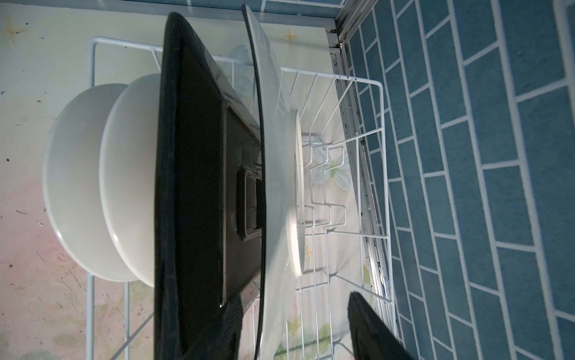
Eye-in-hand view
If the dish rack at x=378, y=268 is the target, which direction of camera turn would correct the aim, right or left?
right
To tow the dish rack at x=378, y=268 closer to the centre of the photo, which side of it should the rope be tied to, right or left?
left
